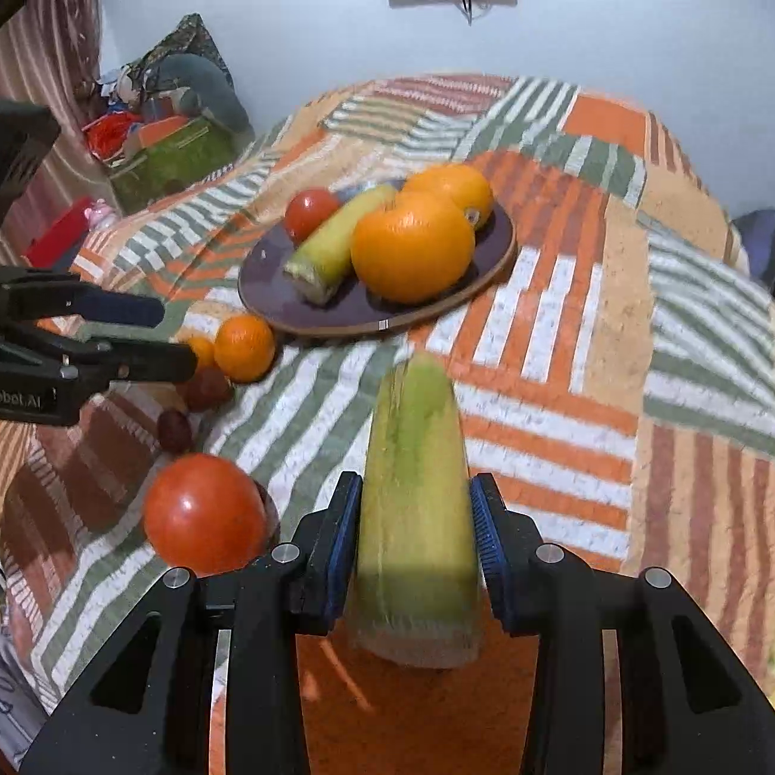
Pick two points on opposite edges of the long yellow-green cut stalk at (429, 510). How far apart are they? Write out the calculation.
Actual span ≈ 2.9 cm
Opposite edges: (360, 510), (470, 510)
Apparent span = 470 - 360 = 110 px
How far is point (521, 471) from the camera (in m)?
0.141
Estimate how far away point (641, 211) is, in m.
0.288
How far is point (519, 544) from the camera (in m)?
0.081
